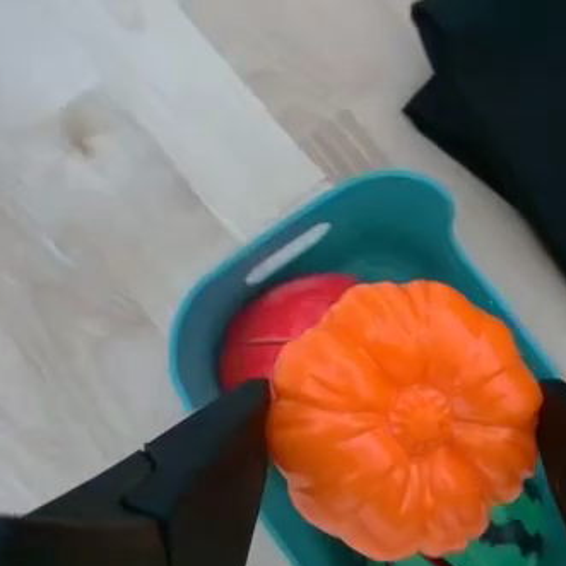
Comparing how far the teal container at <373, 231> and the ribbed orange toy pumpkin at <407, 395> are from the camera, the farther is the teal container.
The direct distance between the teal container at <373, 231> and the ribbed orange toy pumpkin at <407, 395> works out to 4.5 inches.
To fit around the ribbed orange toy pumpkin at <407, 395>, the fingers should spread 2.0 inches.
